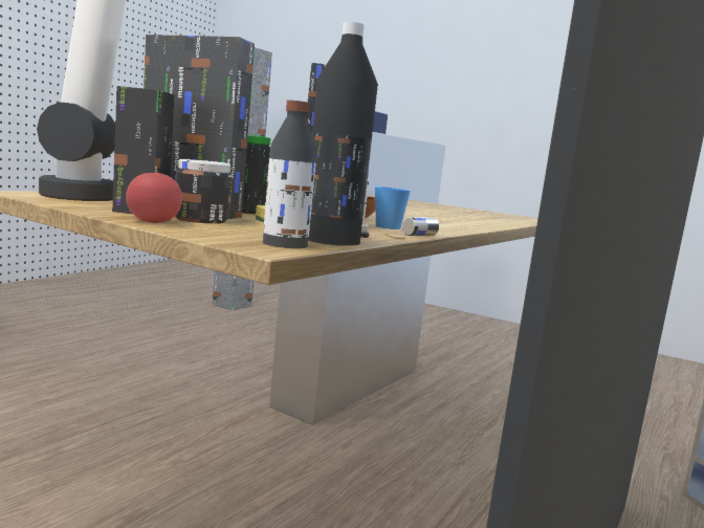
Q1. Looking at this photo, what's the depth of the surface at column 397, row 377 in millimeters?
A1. ~2641 millimeters.

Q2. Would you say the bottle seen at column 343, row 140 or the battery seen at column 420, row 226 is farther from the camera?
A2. The battery.

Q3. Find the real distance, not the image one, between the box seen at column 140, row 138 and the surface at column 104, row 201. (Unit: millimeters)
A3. ~212 millimeters.

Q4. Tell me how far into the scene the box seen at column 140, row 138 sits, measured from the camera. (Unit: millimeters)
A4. ~922 millimeters.

